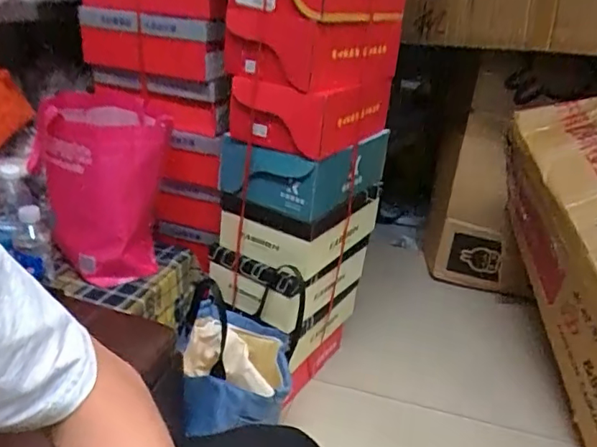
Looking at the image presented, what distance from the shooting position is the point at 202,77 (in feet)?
3.615

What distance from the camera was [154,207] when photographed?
1.289m

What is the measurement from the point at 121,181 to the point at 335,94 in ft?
1.352

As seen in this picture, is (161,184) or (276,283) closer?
(276,283)

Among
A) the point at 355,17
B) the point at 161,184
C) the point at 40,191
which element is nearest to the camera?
the point at 355,17

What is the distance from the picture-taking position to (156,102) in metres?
1.163

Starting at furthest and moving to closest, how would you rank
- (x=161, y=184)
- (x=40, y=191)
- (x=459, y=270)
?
(x=459, y=270), (x=161, y=184), (x=40, y=191)

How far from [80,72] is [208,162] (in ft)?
1.330

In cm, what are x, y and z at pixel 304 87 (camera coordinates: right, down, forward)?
(1.0, -23.2, 92.1)

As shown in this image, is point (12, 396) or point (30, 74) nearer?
point (12, 396)

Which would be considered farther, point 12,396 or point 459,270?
point 459,270

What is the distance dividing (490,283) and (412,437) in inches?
24.29

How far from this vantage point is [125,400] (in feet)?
1.111

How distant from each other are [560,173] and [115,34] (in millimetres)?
964

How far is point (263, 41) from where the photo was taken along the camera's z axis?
36.21 inches

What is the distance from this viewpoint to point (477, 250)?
1.556 m

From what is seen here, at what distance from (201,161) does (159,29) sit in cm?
28.9

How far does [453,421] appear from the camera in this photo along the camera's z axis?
3.925 feet

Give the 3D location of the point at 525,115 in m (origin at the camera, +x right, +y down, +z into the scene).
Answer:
(0.441, -0.211, 1.047)

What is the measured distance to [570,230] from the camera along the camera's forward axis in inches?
39.45

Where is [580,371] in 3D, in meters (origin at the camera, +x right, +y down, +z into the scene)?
(0.543, 0.285, 1.037)

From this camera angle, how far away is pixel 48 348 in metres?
0.315

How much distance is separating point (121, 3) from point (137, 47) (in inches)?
5.64
